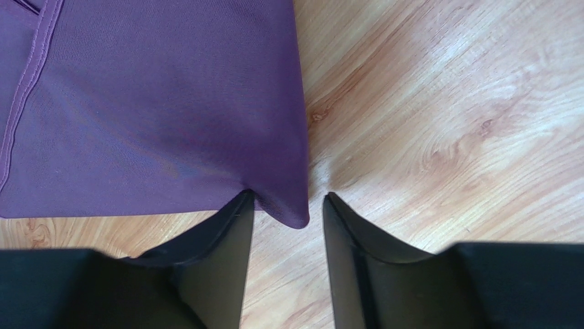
How far is the purple napkin at pixel [153, 117] from where the fingertips are? I need it in mm. Answer: 82 mm
